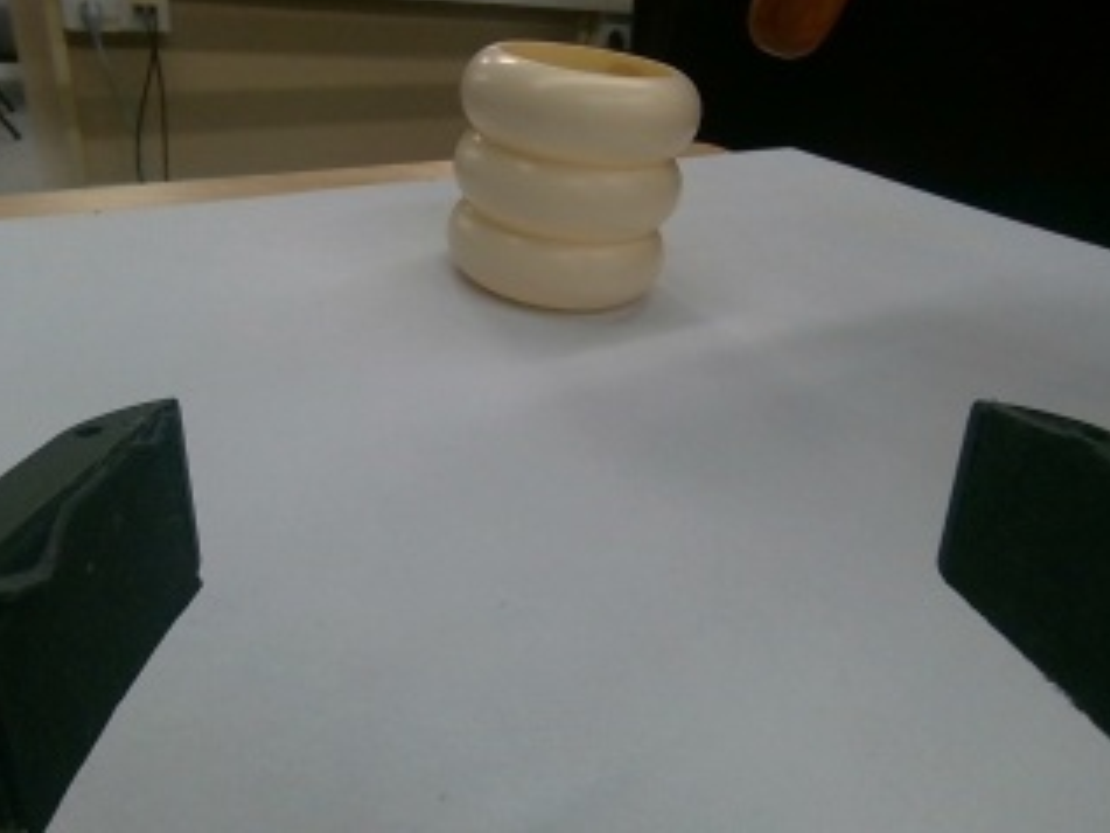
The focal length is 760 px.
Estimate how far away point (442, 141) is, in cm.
178.5
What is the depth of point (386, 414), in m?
0.261
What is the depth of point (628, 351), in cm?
32.3
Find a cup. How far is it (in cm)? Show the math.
Location: (576, 173)
Opposite edges: (454, 163), (680, 191)
Size in pixels = √((680 − 454)² + (191 − 163)²) = 228 px
Physical size ≈ 9.9 cm
Depth = focal length × physical size ÷ size in pixels = 760 × 9.9 ÷ 228 = 33.0 cm
